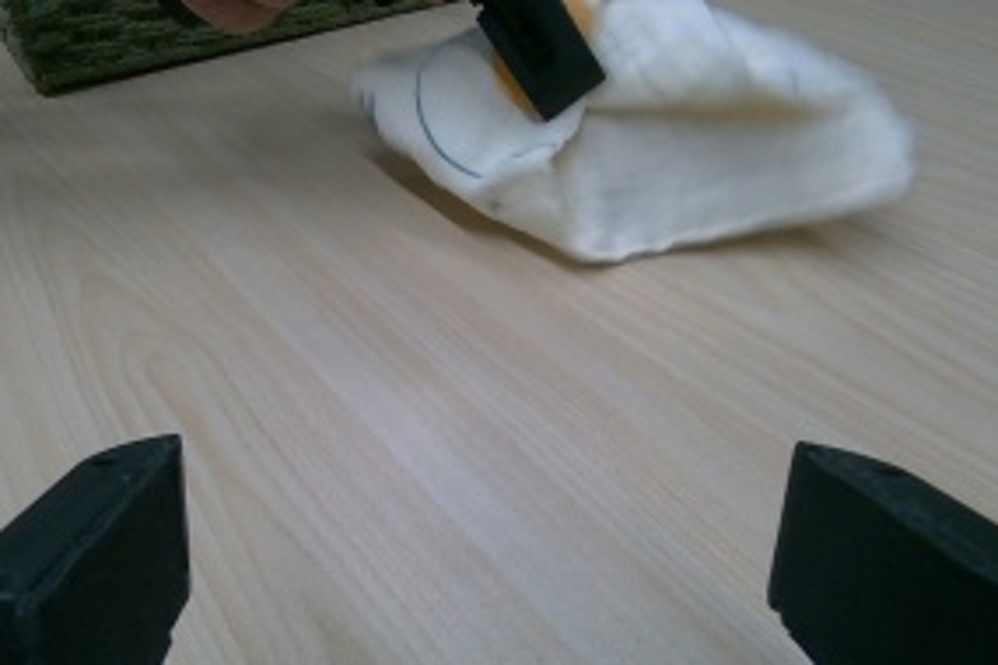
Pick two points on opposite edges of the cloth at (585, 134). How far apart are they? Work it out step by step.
True span ~ 14.7 cm
Endpoints: (421, 167), (870, 77)
Span in the image = sqrt((870 - 421)**2 + (167 - 77)**2) = 458 px
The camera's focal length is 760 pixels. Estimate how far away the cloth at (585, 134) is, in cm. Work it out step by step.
Depth = focal length * true span / span in the image = 760 * 14.7 / 458 = 24.4 cm
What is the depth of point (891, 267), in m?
0.250
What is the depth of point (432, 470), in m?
0.191
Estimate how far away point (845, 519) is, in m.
0.083
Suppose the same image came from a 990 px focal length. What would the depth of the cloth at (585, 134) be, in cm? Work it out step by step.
Depth = focal length * true span / span in the image = 990 * 14.7 / 458 = 31.8 cm
